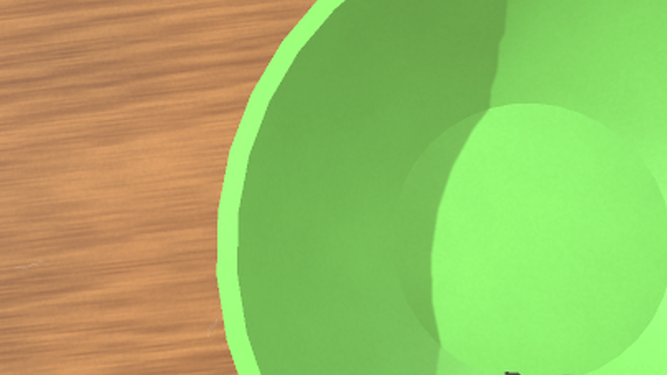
- How far does the camera sit from the bowl located at [573, 206]? Answer in a sentence.
- It's 105 millimetres away.
- Need the farther of point [111, 290] and point [615, 0] from the camera. Answer in a sentence.
- Point [111, 290] is farther.
- Please verify whether the lens is less than 200 millimetres from point [224, 119].
- yes
- How long would a straight line from the bowl located at [573, 206] to point [111, 290] be? Tell me briefly.
- About 97 millimetres.
- Where along the depth axis is point [353, 15], counting from the camera? Tell me briefly.
- Roughly 87 millimetres from the viewpoint.
- Which has the larger distance to the camera, point [643, 158] or point [117, 56]? Answer in a sentence.
- Point [117, 56], it's more distant.
- What is the distance between point [224, 119] and point [353, 15], measured point to point? Answer in a sentence.
- I get 44 millimetres.
- Point [643, 158] from point [117, 56], distance? Tell me briefly.
- Looks like 113 millimetres.
